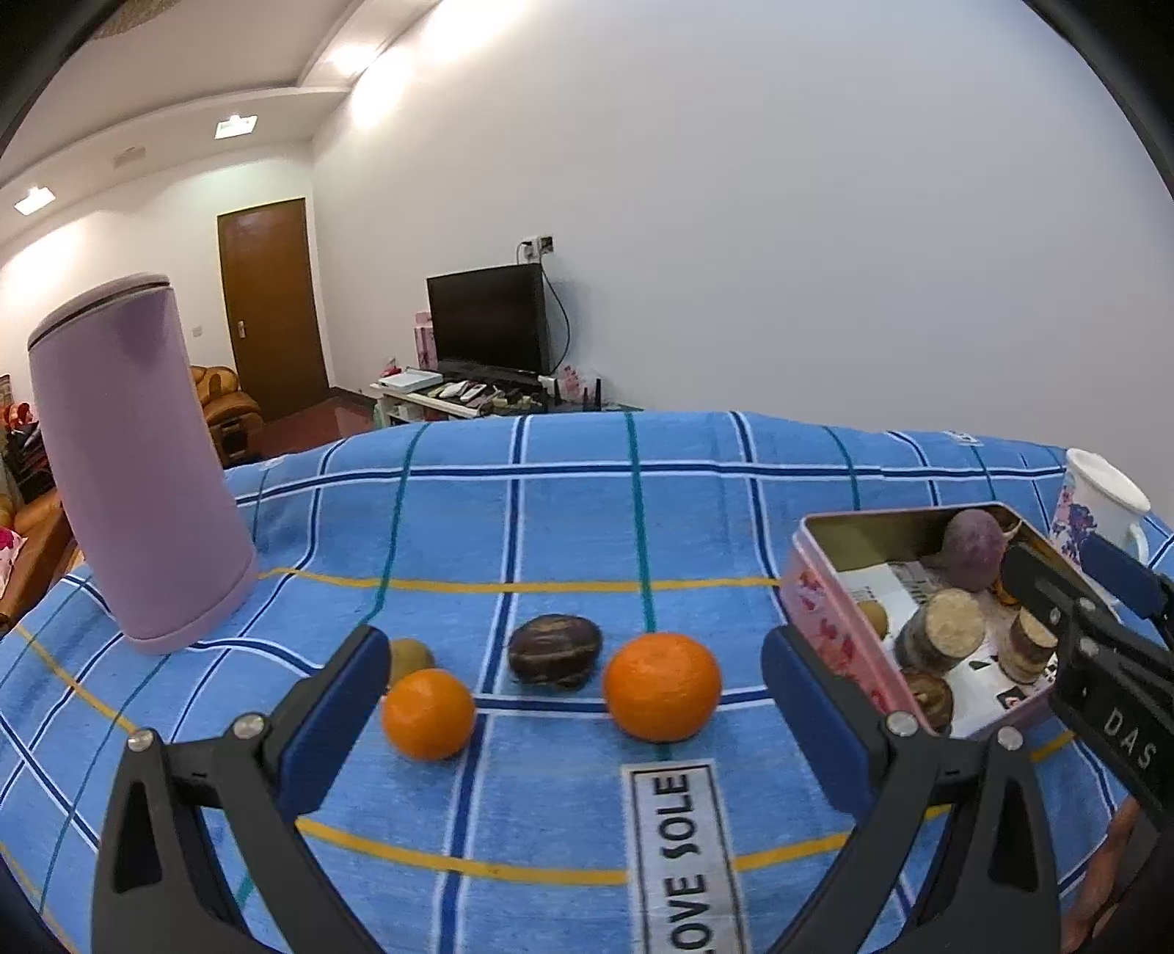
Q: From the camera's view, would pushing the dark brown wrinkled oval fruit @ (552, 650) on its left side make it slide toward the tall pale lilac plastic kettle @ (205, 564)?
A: no
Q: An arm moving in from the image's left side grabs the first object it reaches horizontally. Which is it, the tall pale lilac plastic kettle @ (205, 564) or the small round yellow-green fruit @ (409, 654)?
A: the tall pale lilac plastic kettle
